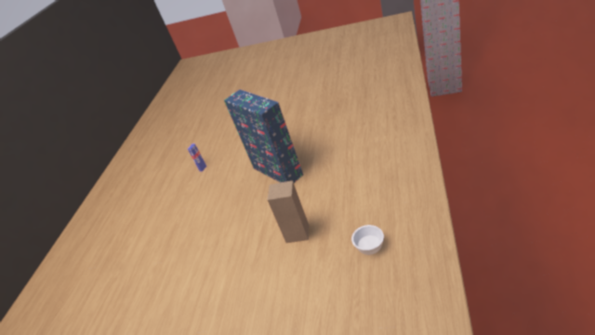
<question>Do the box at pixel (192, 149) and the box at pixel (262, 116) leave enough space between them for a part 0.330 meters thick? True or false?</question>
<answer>False.</answer>
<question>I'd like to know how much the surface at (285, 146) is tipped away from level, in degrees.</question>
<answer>90</answer>
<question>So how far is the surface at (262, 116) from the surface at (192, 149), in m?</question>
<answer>0.328</answer>
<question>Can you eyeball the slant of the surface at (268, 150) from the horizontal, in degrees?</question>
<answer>90</answer>
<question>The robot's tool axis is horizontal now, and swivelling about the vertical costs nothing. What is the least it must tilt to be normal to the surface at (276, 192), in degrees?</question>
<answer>90</answer>
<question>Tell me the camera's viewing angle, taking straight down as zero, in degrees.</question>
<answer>52</answer>
